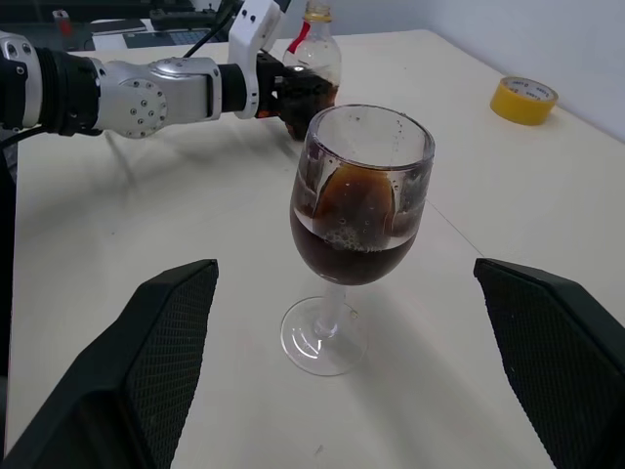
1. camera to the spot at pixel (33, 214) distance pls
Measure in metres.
0.350 m.
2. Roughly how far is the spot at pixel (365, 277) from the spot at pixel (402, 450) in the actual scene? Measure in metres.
0.123 m.
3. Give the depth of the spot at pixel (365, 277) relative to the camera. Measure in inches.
8.2 in.
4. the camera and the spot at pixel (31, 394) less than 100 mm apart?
No.
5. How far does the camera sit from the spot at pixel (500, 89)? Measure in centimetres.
58.7 cm.
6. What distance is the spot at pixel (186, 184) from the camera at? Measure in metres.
0.402 m.
